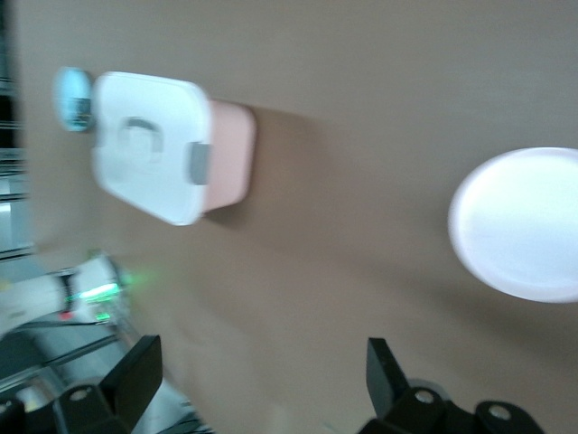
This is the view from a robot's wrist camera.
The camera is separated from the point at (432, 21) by 46.5cm.
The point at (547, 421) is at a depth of 44.9cm.
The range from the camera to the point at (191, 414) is 95.5cm.
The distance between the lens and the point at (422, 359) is 53.8cm.
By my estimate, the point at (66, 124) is 108.9cm from the camera.
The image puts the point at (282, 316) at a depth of 69.6cm.
